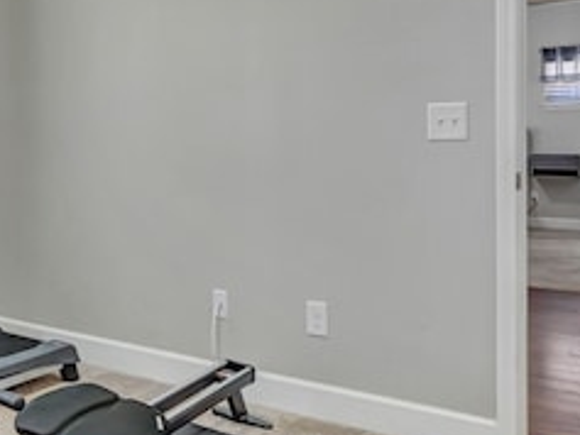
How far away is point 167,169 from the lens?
315cm

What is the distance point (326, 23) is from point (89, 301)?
165 centimetres

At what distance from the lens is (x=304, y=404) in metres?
2.92

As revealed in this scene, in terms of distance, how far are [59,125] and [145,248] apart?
735 mm

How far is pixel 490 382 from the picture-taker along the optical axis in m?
2.62

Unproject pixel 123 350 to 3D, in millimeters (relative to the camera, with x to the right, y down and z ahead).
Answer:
(-741, 579, 3308)

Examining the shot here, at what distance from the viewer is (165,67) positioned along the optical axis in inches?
122

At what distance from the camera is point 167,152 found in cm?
314

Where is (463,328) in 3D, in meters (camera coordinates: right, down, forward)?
(0.55, 0.35, 2.65)

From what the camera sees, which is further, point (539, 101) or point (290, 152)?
point (539, 101)

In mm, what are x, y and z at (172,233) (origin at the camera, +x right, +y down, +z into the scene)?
(-506, 63, 3167)

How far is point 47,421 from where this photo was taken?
195cm

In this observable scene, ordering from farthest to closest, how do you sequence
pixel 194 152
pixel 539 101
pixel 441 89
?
1. pixel 539 101
2. pixel 194 152
3. pixel 441 89

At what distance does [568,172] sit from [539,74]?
115 cm

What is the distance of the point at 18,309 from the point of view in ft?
11.8

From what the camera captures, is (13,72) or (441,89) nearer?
(441,89)

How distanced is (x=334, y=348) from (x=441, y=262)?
52 centimetres

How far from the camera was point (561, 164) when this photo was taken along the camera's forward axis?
29.2ft

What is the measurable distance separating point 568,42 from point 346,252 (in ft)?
22.5

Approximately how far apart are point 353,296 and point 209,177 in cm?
75

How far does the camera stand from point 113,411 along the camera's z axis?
207 centimetres

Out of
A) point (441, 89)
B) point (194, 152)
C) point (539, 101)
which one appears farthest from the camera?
point (539, 101)

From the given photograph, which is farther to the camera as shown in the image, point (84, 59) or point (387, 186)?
point (84, 59)
